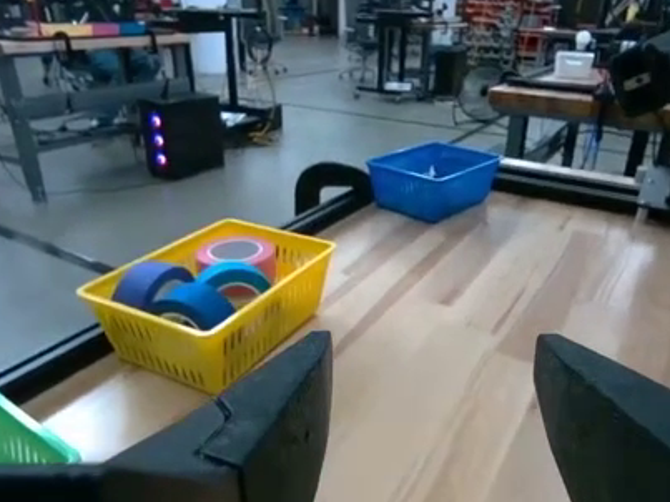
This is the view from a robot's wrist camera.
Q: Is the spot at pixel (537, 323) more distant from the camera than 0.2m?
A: Yes
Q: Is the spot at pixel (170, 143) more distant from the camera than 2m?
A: Yes
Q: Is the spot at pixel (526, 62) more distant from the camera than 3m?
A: Yes
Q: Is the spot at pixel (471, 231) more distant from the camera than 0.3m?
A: Yes
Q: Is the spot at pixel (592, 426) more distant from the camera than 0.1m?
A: No
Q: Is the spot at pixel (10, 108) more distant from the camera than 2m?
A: Yes
